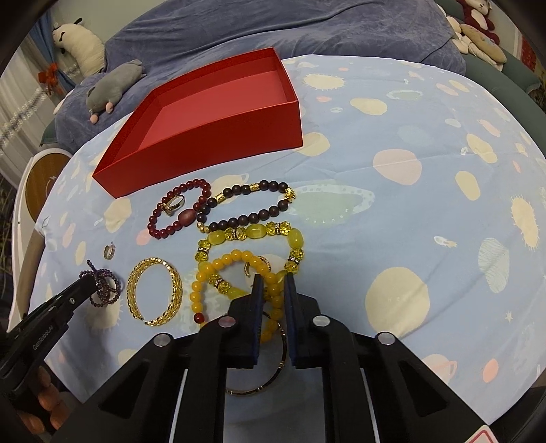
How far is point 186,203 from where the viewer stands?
0.18 metres

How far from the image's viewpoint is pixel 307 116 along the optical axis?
0.682ft

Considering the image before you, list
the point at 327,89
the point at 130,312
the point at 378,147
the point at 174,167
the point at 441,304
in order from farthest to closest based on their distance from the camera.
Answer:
the point at 327,89, the point at 174,167, the point at 378,147, the point at 130,312, the point at 441,304

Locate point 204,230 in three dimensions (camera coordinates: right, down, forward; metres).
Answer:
(-0.054, 0.001, 0.159)

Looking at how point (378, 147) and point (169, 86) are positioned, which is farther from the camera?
point (169, 86)

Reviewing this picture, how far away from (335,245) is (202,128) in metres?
0.14

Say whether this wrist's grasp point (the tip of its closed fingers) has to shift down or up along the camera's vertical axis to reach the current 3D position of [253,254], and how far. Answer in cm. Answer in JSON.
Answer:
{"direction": "up", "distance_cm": 1.9}

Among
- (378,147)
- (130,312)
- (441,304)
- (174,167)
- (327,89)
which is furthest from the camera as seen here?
(327,89)

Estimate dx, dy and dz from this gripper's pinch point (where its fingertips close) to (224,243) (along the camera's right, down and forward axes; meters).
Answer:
(-0.038, -0.026, 0.025)

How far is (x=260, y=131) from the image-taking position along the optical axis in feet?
0.55

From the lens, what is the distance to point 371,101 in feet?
0.69

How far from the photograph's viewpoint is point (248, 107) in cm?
24.2

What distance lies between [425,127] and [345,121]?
99 millimetres

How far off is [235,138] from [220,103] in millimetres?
152

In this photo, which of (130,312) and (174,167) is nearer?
(130,312)

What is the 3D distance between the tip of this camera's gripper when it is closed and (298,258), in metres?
0.02

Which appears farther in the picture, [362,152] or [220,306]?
[362,152]

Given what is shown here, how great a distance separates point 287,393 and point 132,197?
9.67 inches

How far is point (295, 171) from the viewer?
17.2cm

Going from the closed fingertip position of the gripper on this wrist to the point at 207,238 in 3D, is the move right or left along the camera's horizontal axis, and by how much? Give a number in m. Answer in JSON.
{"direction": "left", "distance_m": 0.052}

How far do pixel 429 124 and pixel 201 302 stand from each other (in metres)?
0.29

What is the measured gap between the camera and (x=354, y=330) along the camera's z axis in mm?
109

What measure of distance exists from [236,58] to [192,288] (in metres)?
0.36

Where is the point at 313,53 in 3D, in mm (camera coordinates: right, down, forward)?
(149, -662, 581)

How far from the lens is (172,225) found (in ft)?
0.57

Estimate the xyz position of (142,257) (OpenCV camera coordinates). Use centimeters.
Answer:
(-11.9, 2.6, 16.4)

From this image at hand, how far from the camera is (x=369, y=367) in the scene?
61 millimetres
